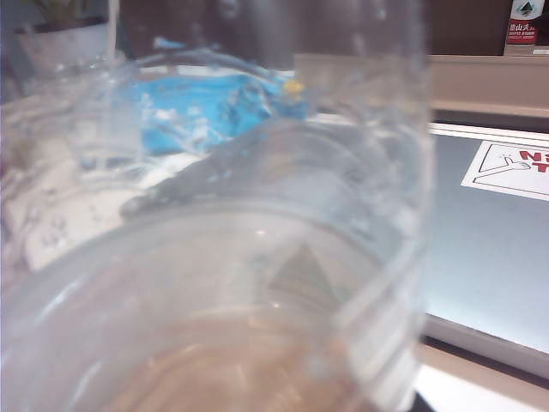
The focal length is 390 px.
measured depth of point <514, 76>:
448 millimetres
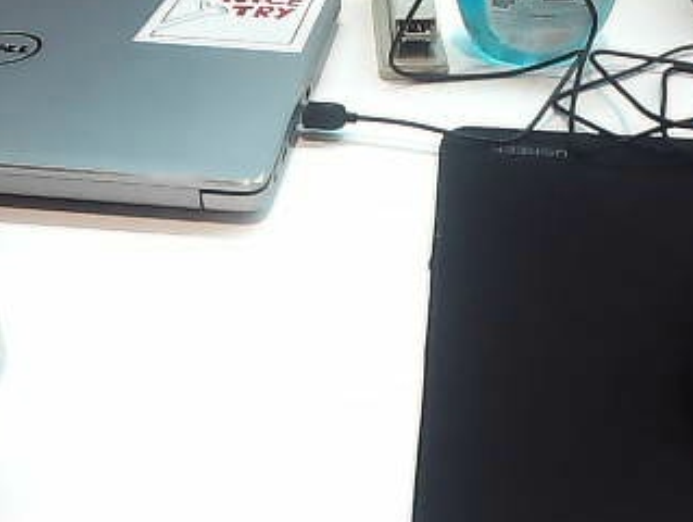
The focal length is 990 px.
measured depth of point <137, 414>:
328 millimetres
